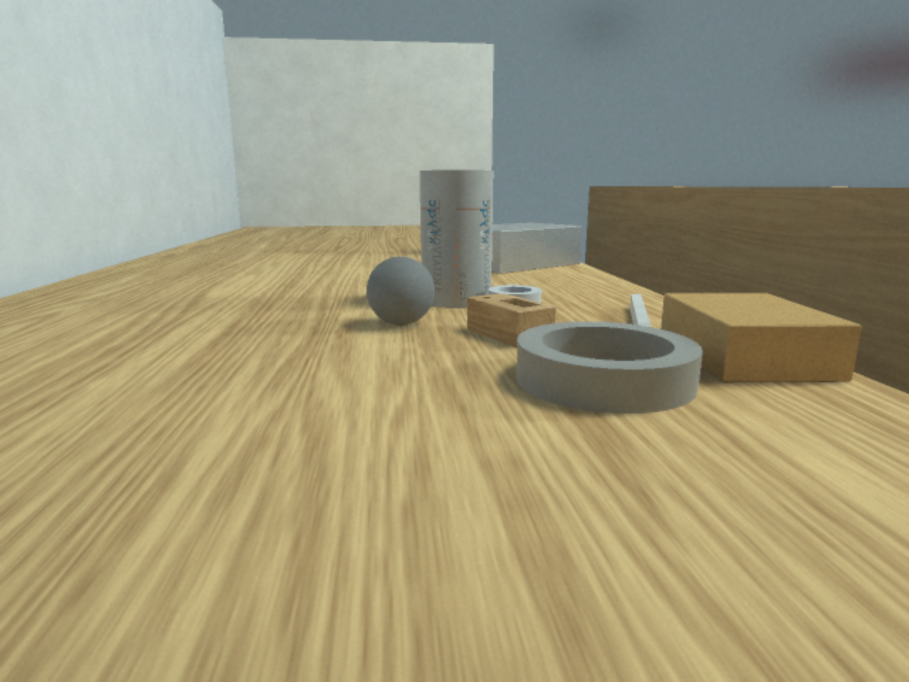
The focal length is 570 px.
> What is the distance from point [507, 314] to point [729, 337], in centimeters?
14.8 centimeters
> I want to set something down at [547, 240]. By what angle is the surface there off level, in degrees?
90 deg
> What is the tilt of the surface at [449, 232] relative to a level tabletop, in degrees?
90 deg
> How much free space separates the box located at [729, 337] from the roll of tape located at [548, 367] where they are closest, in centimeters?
1.7 centimeters
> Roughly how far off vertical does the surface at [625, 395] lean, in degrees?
0 deg
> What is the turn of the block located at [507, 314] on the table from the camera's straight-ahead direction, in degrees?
32 deg
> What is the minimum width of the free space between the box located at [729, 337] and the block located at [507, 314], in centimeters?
8.2 centimeters
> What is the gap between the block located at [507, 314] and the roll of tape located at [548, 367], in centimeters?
3.0 centimeters
